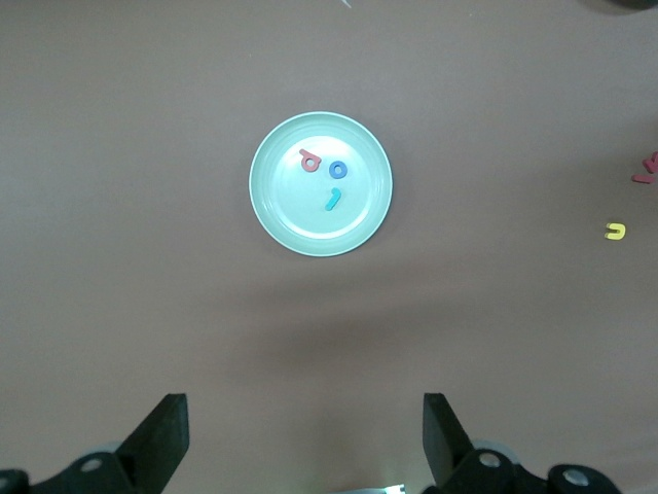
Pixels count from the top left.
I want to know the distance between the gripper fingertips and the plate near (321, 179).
about 434 mm
